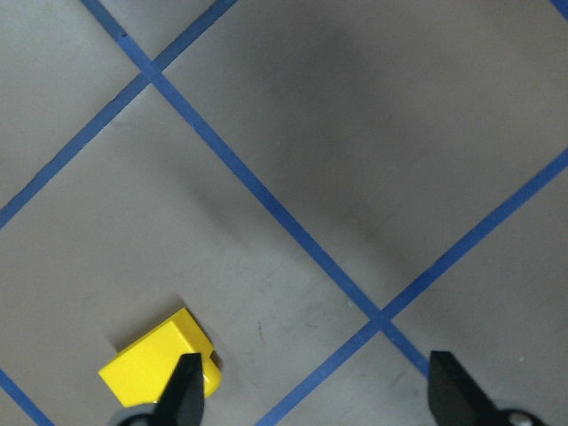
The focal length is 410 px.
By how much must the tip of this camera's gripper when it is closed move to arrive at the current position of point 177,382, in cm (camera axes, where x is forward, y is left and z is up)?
(-3.4, 4.6, 0.6)

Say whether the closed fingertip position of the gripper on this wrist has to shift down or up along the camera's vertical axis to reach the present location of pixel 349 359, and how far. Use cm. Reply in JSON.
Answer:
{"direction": "down", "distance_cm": 4.7}

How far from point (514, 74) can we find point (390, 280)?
0.165m

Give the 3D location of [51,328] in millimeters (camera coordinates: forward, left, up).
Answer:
(303, 173, -84)

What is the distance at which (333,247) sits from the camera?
0.956 ft

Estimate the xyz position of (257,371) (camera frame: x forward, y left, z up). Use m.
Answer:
(0.299, 0.021, -0.114)

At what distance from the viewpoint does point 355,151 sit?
287mm

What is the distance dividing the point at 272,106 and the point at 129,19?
0.117 metres

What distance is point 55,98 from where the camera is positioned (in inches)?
11.54

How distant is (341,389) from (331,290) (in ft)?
0.237

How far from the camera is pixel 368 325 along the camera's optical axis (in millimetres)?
293

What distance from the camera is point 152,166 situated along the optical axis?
11.55 inches

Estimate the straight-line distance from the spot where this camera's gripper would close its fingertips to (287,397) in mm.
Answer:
158

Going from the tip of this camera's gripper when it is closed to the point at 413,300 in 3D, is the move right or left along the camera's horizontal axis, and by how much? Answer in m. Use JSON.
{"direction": "right", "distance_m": 0.077}

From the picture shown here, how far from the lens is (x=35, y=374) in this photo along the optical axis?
305 millimetres

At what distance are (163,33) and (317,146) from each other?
0.134 meters

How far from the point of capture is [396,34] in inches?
11.11

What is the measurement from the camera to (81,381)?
304mm

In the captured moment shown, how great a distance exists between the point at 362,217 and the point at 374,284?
0.158ft

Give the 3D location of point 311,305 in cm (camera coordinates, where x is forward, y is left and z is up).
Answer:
(29.4, -1.8, -6.5)

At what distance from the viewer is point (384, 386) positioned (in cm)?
29.5

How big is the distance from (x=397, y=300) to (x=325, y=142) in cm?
12.3
